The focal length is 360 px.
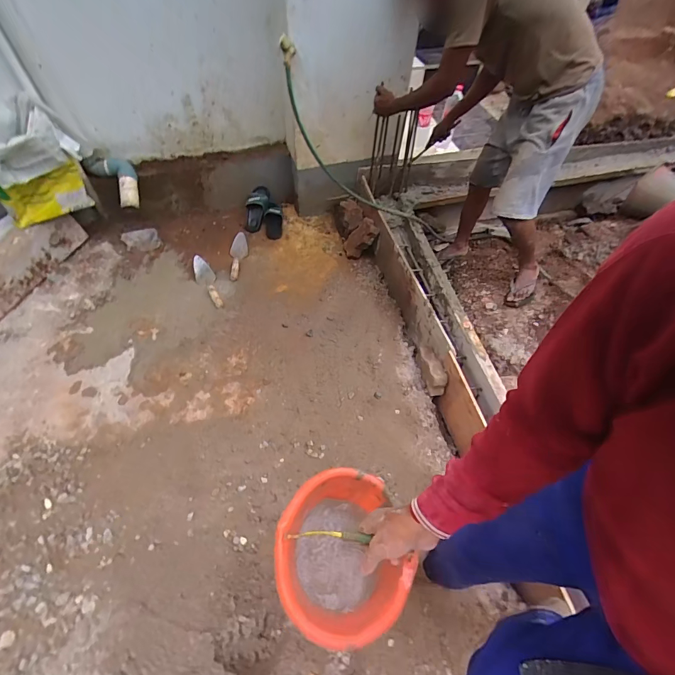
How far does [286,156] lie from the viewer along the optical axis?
181.5 cm

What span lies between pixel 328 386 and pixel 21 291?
56.81 inches

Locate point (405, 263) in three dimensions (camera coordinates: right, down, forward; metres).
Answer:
(0.299, -0.330, 1.588)

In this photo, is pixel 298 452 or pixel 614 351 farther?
pixel 298 452

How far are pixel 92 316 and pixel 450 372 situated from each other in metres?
1.57

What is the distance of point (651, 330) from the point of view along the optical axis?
20.6 cm

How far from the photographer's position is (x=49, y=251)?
1676mm

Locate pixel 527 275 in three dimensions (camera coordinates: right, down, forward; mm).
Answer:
(916, -298, 1729)

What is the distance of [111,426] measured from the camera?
133.2 centimetres

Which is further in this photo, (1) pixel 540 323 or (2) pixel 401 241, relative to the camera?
(2) pixel 401 241

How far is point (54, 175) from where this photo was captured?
59.02 inches

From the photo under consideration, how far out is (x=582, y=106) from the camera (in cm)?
118.9

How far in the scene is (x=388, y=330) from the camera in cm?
163.0

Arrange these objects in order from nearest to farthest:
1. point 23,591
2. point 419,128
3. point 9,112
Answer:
point 23,591 < point 9,112 < point 419,128

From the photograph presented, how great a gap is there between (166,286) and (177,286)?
0.05m

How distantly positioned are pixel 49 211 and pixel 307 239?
3.843 feet

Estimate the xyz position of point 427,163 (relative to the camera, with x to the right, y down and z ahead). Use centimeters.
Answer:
(49.2, -95.8, 197.1)

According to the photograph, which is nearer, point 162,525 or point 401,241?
point 162,525

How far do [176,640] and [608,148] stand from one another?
9.328 feet

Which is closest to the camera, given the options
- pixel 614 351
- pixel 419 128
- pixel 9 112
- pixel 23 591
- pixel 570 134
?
pixel 614 351

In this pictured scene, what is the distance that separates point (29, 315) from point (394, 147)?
1.93 metres

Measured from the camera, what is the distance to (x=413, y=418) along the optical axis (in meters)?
1.38

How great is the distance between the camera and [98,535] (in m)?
1.05
